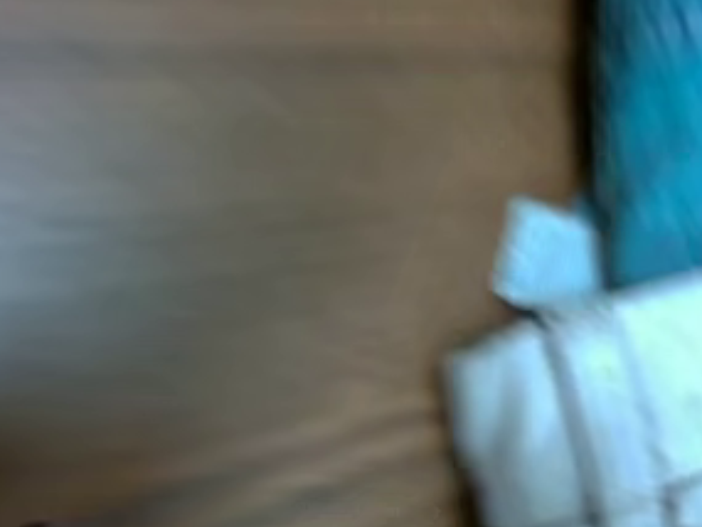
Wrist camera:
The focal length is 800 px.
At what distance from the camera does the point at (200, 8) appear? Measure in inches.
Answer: 6.7
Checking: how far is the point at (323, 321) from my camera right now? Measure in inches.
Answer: 6.7
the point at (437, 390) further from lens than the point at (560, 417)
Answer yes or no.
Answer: Yes.
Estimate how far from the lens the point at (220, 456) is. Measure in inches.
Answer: 6.2
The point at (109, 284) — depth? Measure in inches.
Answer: 6.1
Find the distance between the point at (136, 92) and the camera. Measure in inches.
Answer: 6.4
